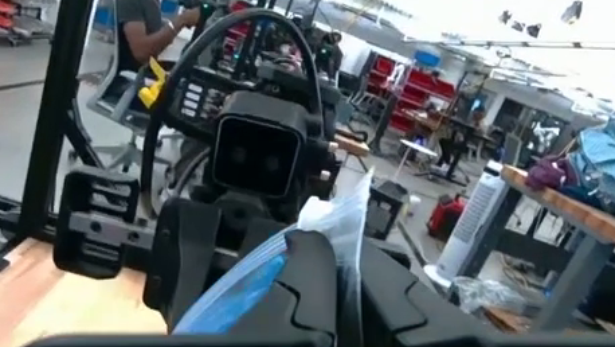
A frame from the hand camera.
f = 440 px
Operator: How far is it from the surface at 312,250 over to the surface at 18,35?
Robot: About 5.85 metres, straight-line.
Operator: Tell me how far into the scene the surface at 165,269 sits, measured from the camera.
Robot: Looks like 0.22 metres.
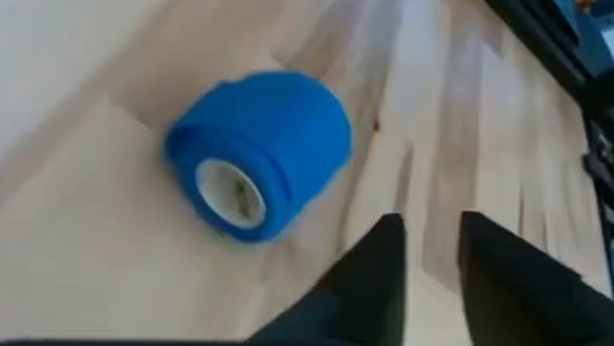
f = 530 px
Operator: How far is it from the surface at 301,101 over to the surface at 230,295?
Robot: About 0.08 metres, straight-line.
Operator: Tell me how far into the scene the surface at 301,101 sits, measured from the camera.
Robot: Looks like 0.21 metres.
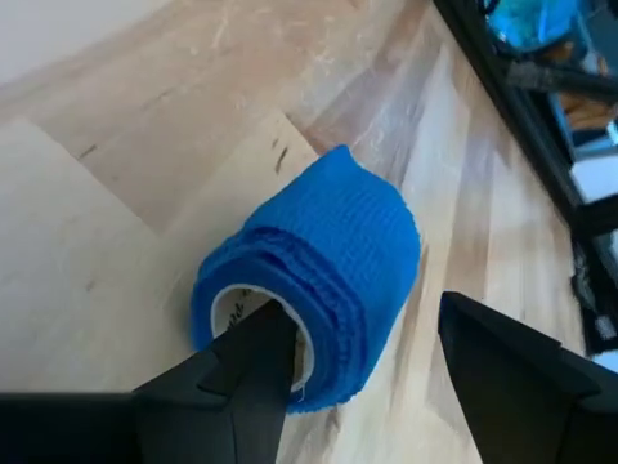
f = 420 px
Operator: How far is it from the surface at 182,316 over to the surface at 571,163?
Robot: About 0.57 metres, straight-line.
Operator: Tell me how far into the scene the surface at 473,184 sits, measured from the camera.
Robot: Looks like 0.31 metres.
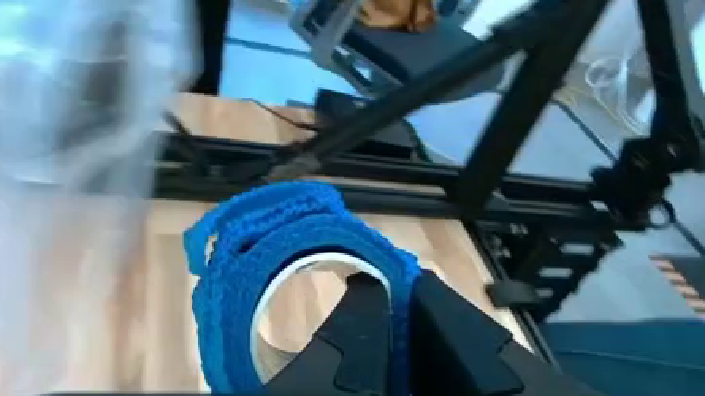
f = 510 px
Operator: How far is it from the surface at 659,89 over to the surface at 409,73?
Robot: About 0.76 metres, straight-line.
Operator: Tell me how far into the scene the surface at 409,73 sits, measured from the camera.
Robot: Looks like 1.29 metres.
